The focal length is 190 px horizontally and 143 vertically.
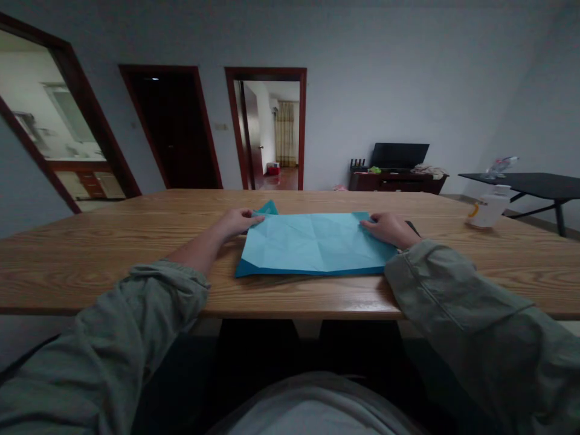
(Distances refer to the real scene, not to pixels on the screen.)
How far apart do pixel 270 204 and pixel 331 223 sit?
211 millimetres

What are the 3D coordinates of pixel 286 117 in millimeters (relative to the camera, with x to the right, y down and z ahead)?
(-102, -3475, 4860)

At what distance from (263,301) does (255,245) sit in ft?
0.424

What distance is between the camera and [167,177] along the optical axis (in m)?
2.697

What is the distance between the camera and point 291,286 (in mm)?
309

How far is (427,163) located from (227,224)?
272.3cm

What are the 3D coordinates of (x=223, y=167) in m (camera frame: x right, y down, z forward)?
(-0.874, -0.884, 2.542)

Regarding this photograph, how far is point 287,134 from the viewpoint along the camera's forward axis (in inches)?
205.04

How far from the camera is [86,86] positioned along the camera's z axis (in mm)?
1569

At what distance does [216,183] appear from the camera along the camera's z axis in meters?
2.671

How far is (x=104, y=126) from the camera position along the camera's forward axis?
5.991 ft

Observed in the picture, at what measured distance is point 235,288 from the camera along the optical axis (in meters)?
0.308

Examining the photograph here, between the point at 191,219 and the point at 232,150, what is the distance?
85.94 inches

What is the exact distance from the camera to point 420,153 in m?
2.177

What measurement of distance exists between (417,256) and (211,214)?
567 millimetres

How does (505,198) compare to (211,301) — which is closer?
(211,301)

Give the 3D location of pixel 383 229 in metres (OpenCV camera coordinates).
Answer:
(0.180, 0.031, 0.355)

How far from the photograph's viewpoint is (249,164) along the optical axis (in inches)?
107.10

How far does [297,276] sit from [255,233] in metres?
0.144
